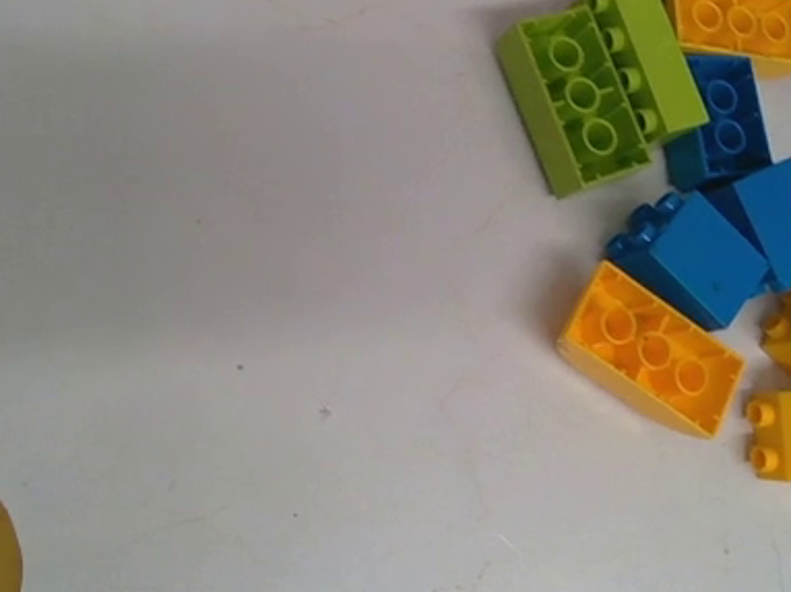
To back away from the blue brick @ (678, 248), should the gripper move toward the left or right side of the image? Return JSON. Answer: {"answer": "left"}
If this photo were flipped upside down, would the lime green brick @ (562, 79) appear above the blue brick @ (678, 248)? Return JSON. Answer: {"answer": "no"}
